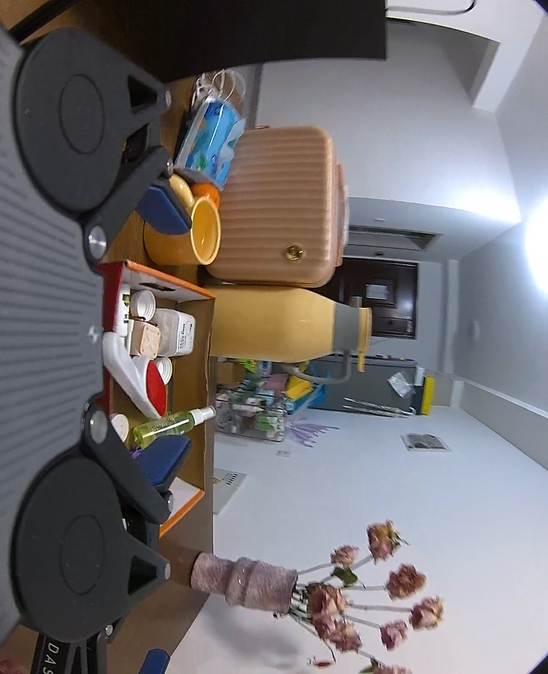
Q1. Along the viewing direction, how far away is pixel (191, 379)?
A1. 19.1 in.

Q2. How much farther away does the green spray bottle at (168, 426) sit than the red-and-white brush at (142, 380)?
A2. 3.6 in.

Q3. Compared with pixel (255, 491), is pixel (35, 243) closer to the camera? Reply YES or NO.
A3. YES.

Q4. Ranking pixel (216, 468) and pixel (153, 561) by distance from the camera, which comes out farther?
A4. Pixel (216, 468).

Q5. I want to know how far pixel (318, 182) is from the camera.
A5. 19.3 in.

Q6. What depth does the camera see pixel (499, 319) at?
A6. 107.6 in.

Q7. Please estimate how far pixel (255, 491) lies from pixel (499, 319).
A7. 119.3 in.

